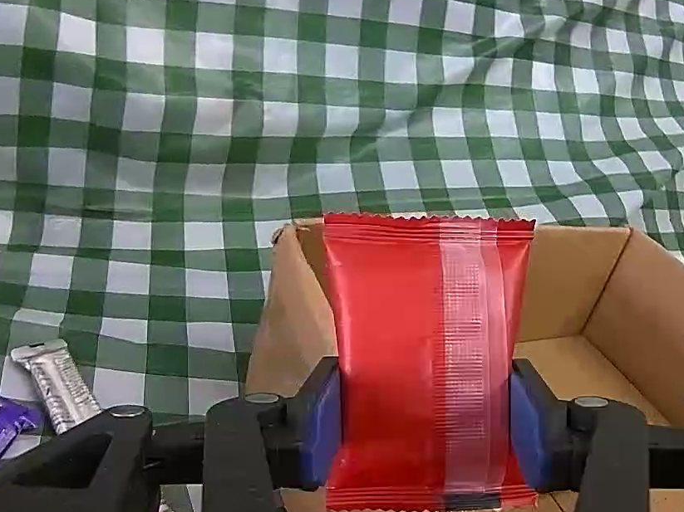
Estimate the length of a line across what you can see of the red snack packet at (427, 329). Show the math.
Physical size ≈ 7.2 cm
Endpoints: (427, 511), (428, 216)
Size in the image = √((428 - 427)² + (511 - 216)²) = 295 px
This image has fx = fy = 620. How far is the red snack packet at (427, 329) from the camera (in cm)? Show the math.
Distance from the camera = focal length · physical size / size in the image = 620 · 7.2 / 295 = 15.1 cm
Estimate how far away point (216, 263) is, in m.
0.479
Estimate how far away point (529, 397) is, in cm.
11.7
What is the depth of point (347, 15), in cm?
55.5
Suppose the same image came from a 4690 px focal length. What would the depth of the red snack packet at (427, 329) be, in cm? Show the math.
Distance from the camera = focal length · physical size / size in the image = 4690 · 7.2 / 295 = 114.5 cm
